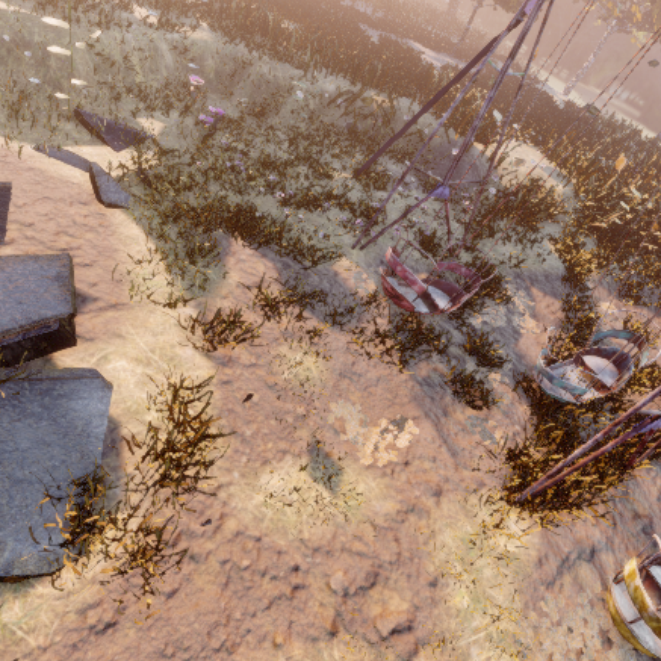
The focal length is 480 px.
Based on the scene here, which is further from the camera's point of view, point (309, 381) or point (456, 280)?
point (456, 280)

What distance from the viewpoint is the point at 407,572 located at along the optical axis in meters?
5.58

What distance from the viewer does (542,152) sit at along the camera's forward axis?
63.2ft

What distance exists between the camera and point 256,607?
4.84 m

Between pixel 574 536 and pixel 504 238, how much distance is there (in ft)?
28.0

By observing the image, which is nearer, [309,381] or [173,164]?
[309,381]

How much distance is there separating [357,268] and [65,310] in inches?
213

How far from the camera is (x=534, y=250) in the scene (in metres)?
13.0

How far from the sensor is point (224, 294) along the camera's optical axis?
8018 mm

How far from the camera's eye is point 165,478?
5.18 meters

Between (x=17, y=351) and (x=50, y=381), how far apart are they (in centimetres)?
61

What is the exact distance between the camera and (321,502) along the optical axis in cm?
594

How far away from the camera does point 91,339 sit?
6.51 m

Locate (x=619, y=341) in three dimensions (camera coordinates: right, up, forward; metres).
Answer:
(7.42, -0.26, 11.98)

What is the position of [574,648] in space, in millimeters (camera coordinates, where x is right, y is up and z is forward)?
(2917, -3779, 5711)

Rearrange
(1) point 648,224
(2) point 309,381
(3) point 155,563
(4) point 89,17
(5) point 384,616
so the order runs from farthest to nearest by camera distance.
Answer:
1. (1) point 648,224
2. (4) point 89,17
3. (2) point 309,381
4. (5) point 384,616
5. (3) point 155,563

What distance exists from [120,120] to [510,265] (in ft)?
33.0

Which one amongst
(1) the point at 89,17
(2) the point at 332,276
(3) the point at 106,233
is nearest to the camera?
(3) the point at 106,233

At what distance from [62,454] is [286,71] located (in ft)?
44.4

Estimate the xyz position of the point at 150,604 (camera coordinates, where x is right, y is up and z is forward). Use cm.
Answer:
(-158, -242, 447)

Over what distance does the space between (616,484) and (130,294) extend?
8.10 metres

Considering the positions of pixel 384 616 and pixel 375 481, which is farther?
pixel 375 481

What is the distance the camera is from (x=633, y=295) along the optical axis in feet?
45.5
